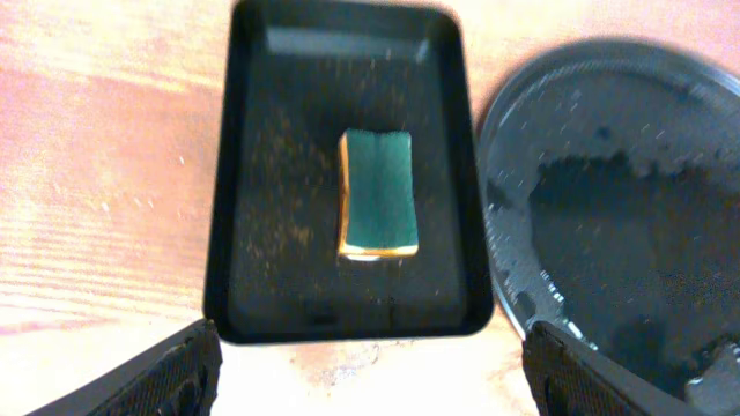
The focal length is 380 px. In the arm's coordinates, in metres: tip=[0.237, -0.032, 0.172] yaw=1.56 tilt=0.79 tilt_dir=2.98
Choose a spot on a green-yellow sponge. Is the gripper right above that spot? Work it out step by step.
Green-yellow sponge: at (378, 193)
Going straight down, the gripper lands at: (330, 335)
Error right in the image ≈ 0.029 m
Error up in the image ≈ 0.098 m
Image right, in the arm's axes = (cos(yaw), sin(yaw)) = (cos(1.56), sin(1.56)) = (0.011, 1.000)
Image up, in the arm's axes = (-sin(yaw), cos(yaw)) = (-1.000, 0.011)
Move = error right × image right + error up × image up = 0.029 × (0.011, 1.000) + 0.098 × (-1.000, 0.011) = (-0.098, 0.030) m
Target = tip + move = (0.237, -0.032) + (-0.098, 0.030) = (0.139, -0.002) m
Distance to move = √((-0.098)² + 0.030²) = 0.102 m
Lined up (within 0.02 m)? 0.102 ≥ 0.02, so no
